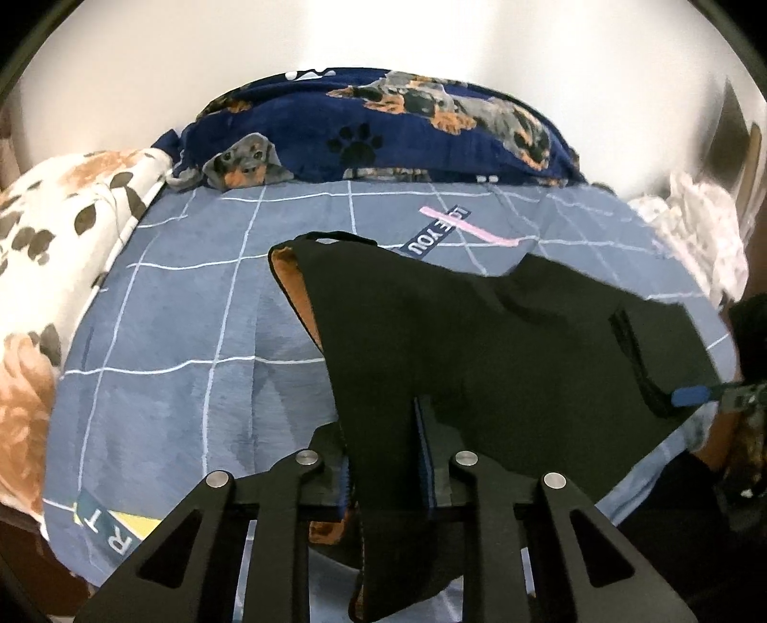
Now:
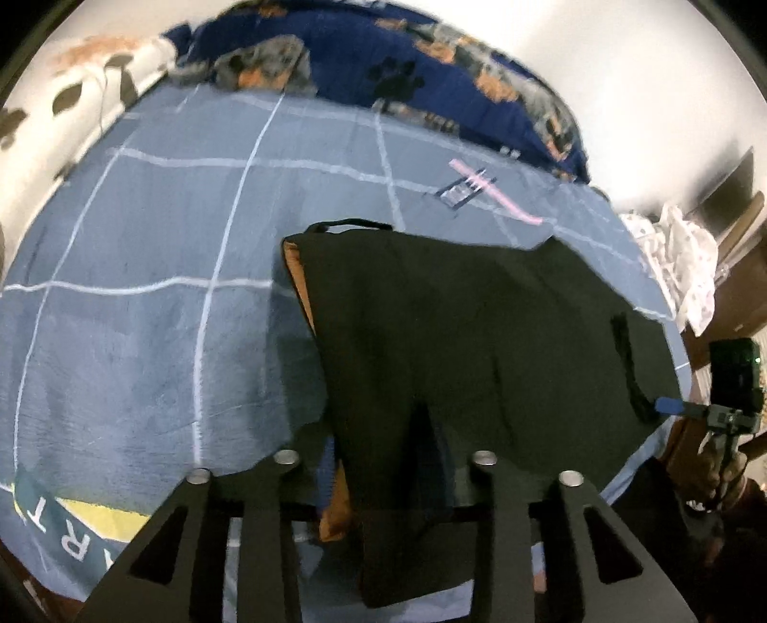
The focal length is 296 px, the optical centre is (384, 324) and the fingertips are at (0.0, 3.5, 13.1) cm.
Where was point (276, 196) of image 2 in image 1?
[260, 285]
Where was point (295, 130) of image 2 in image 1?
[277, 216]
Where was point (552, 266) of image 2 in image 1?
[532, 283]
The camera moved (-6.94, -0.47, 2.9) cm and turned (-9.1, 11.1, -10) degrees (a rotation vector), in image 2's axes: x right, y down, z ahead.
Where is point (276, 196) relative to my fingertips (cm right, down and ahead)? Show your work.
Same point in image 1: (260, 285)
Lens distortion: significant, but it mostly cancels in the depth
With the camera's turn undone = (260, 285) rotated by (9.1, -11.1, 10) degrees = (193, 198)
Parallax in x = 193 - 276 = -83 px
Pixels from centre = 193 - 384 = -191 px
Depth = (focal length * move right - pixels from centre * move ahead) / parallax = (296 * (-6.94) - (-191) * 2.9) / (-83) = (-2054.24 - (-553.9)) / (-83) = -1500.34 / (-83) = 18.1 cm
Right of the camera ~ -7.5 cm
Down from the camera ~ -8.9 cm
Offset = (right, down, depth) - fingertips = (-7.5, -8.9, 18.1) - (0.0, 3.5, 13.1) = (-7.5, -12.4, 5.0) cm
Between the fingers? no
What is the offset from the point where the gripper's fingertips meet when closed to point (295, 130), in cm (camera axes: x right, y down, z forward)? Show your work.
Same point in image 1: (277, 216)
Lens distortion: too large to triangulate
Depth by eye ~ 23.5 cm
Right of the camera ~ -8.8 cm
Down from the camera ~ -19.1 cm
Offset = (right, down, depth) - fingertips = (-8.8, -19.1, 23.5) - (0.0, 3.5, 13.1) = (-8.8, -22.6, 10.4) cm
Between the fingers? no
